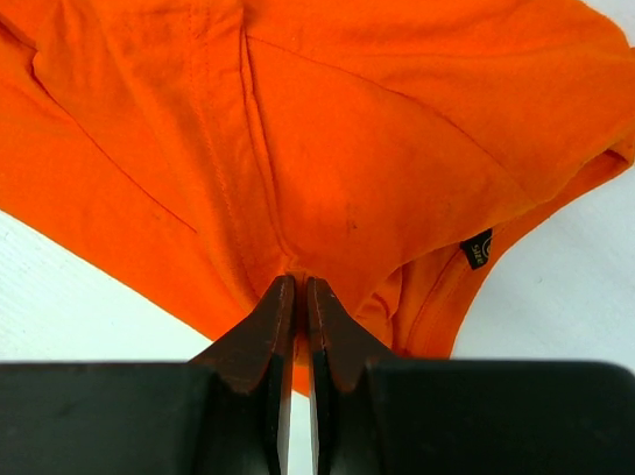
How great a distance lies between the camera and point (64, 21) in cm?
18.9

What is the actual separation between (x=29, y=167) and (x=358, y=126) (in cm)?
16.1

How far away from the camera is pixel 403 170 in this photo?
7.63 inches

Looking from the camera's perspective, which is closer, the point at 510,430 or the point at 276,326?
the point at 510,430

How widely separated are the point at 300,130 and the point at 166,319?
0.429 ft

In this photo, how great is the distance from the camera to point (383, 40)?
18.7 centimetres

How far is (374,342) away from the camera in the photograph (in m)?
0.091

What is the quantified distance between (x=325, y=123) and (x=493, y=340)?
0.485 feet

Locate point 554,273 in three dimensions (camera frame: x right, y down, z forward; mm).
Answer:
(119, 18, 234)

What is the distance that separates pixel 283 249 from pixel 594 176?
0.474ft

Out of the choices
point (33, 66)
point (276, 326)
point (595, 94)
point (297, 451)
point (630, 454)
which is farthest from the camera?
point (297, 451)

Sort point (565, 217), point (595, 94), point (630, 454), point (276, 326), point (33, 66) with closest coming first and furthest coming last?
point (630, 454), point (276, 326), point (595, 94), point (33, 66), point (565, 217)

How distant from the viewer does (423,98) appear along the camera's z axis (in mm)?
189

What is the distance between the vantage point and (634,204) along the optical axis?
0.220 m

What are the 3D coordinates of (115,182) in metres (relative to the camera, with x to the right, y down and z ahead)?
(-0.099, -0.027, 0.220)

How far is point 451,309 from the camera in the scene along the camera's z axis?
0.785 feet

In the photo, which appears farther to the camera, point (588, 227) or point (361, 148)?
point (588, 227)

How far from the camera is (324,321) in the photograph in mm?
102

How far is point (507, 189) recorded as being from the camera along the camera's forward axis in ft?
0.620

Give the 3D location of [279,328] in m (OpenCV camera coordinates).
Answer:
(-0.008, 0.020, 0.100)

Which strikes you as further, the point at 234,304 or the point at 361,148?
the point at 234,304

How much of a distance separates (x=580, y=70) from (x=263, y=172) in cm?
13.2

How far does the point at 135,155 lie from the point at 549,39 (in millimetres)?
187
